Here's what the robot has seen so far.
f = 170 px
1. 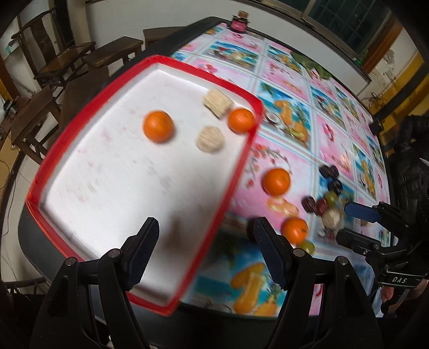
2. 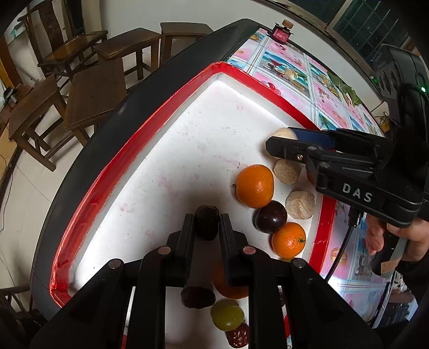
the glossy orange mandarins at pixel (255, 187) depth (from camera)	11.8 cm
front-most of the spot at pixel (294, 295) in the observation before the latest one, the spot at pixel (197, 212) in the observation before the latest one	the spot at pixel (294, 295) in the observation before the latest one
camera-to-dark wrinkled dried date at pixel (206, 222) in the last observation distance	11.4 cm
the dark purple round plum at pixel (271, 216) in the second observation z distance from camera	12.5 cm
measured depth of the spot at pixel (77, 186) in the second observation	12.1 cm
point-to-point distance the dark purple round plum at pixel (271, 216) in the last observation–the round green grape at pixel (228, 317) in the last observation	9.0 cm
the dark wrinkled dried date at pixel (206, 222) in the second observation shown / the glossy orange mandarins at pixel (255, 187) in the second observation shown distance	4.4 cm
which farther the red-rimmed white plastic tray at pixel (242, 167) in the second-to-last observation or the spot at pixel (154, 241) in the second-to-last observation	the red-rimmed white plastic tray at pixel (242, 167) in the second-to-last observation
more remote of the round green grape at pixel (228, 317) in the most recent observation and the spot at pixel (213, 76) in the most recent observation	the spot at pixel (213, 76) in the most recent observation
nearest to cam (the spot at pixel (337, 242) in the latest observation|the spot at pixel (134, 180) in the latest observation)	the spot at pixel (134, 180) in the latest observation
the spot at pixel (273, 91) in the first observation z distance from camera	29.0 cm
